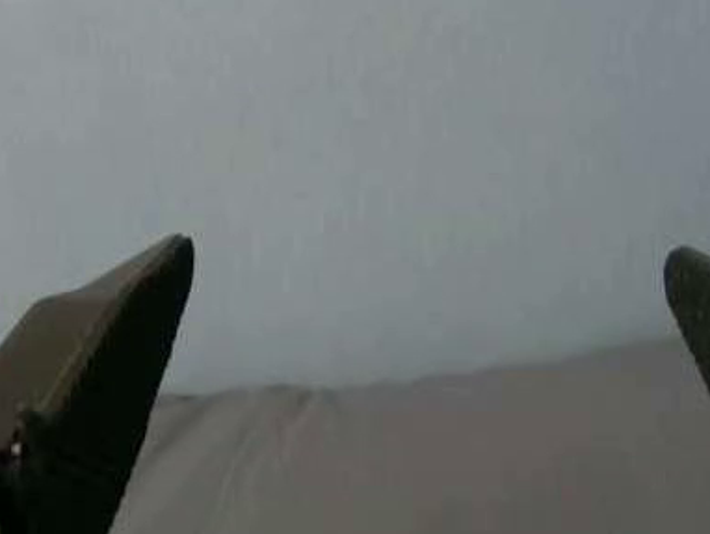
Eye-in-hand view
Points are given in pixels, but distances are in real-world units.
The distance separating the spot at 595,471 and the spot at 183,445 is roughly 34 cm.
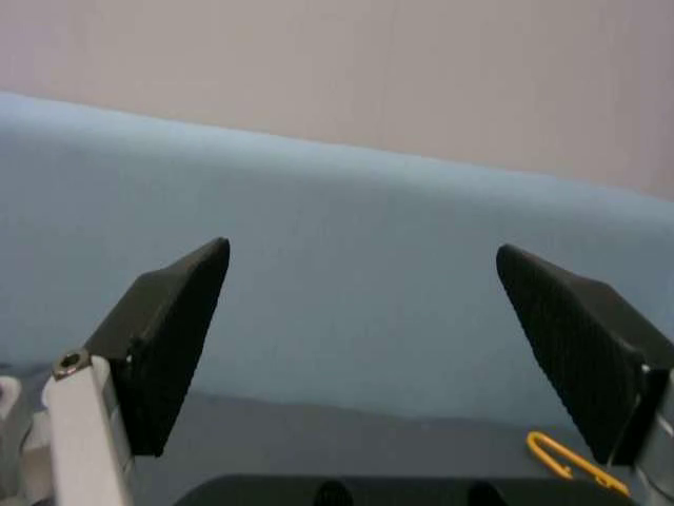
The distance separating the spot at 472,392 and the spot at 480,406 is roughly 3 cm.
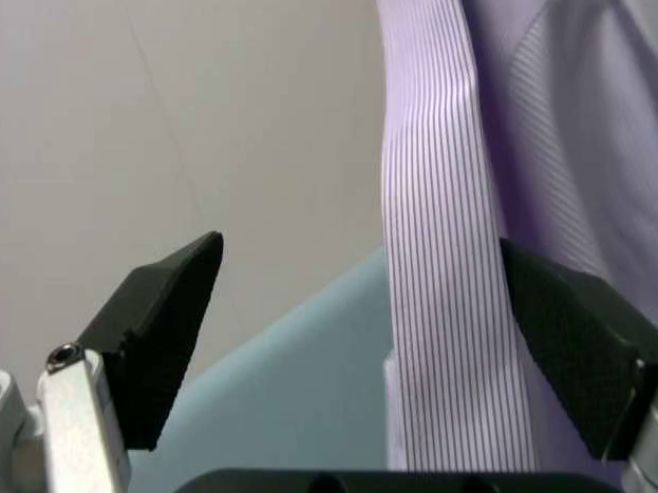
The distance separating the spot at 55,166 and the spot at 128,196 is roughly 12 cm.
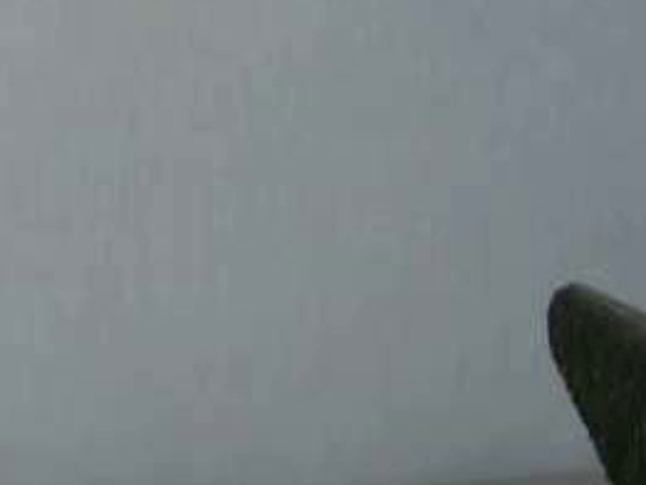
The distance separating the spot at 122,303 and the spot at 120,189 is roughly 6 cm.
